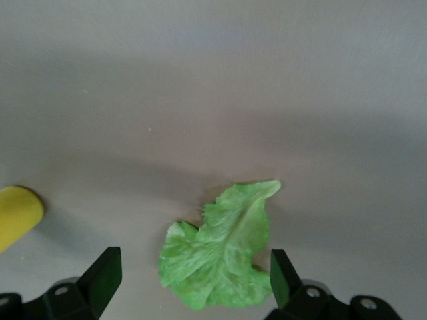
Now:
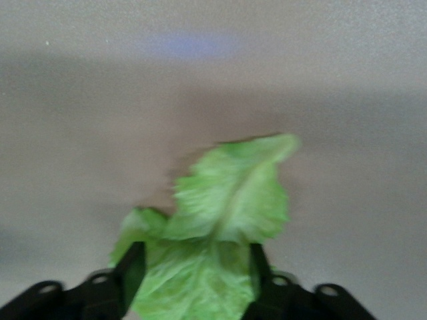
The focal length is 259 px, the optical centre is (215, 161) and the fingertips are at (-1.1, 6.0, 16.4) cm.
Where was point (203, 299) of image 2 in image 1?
[222, 285]
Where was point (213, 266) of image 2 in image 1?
[227, 262]
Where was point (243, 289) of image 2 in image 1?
[249, 279]
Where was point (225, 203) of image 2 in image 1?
[234, 223]
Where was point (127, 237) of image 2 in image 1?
[170, 240]
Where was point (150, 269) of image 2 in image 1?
[184, 262]
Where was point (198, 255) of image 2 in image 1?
[217, 254]
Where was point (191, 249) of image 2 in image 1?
[211, 249]
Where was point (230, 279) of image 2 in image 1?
[239, 271]
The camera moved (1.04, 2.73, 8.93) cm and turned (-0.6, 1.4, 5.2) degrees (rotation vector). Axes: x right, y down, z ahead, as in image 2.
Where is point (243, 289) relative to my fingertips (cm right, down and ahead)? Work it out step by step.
Same point in image 1: (249, 279)
Lens distortion: too large to triangulate
Estimated depth ≈ 15.3 cm
Right of the camera = (x − centre x) × depth / focal length = (243 − 215) × 15.3 / 259 = 1.7 cm
Down from the camera = (y − centre y) × depth / focal length = (289 − 161) × 15.3 / 259 = 7.6 cm
From the fingertips = (right, down, depth) − fingertips = (1.7, 7.6, 15.3) − (-1.1, 6.0, 16.4) = (2.8, 1.6, -1.1) cm
Is that point where the fingertips would close? maybe
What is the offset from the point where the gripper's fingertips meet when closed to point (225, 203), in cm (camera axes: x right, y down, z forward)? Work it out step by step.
Same point in image 1: (234, 223)
Lens distortion: small, but the point shifts too little to triangulate reliably
Estimated depth ≈ 14.5 cm
Right of the camera = (x − centre x) × depth / focal length = (225 − 215) × 14.5 / 259 = 0.6 cm
Down from the camera = (y − centre y) × depth / focal length = (203 − 161) × 14.5 / 259 = 2.4 cm
From the fingertips = (right, down, depth) − fingertips = (0.6, 2.4, 14.5) − (-1.1, 6.0, 16.4) = (1.7, -3.6, -1.9) cm
Is that point where the fingertips would close? no
